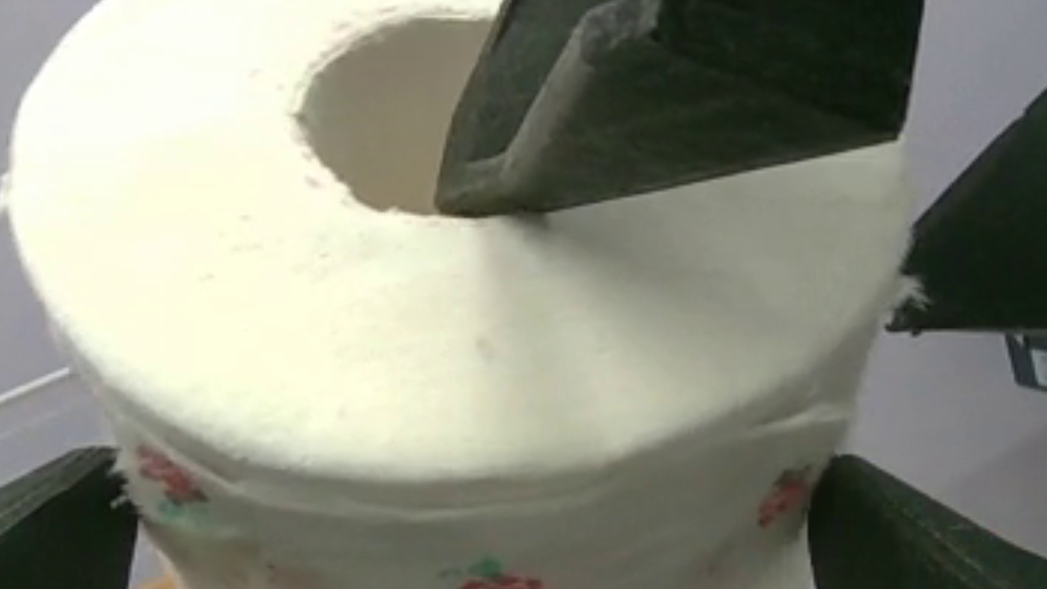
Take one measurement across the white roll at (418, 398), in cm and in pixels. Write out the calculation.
Real span ≈ 9.2 cm
Opposite edges: (149, 528), (902, 167)
Apparent span = √((902 - 149)² + (528 - 167)²) = 835 px
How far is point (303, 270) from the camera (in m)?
0.12
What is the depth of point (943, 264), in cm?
17.1
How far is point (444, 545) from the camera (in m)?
0.11
